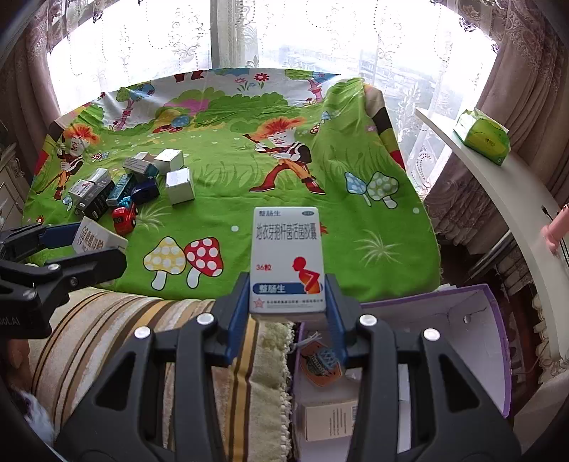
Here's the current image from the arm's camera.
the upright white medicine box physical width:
39 millimeters
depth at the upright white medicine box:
116 millimeters
